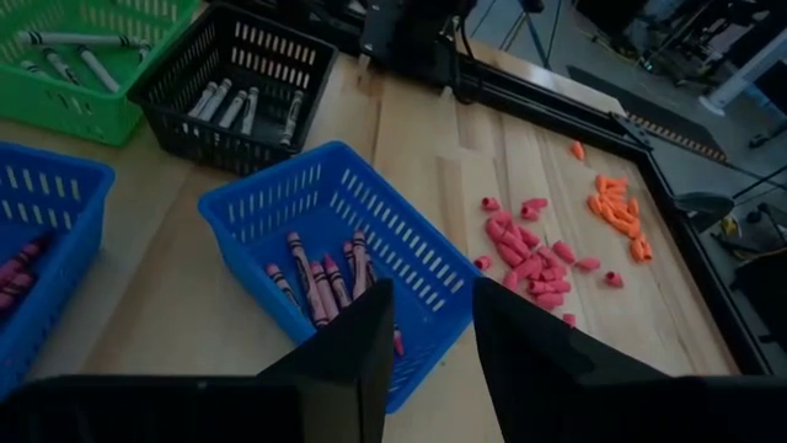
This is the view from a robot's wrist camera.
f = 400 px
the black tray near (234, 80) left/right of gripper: left
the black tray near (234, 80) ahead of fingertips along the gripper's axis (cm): 29
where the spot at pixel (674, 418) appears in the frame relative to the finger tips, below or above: below
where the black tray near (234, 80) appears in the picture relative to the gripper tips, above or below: above
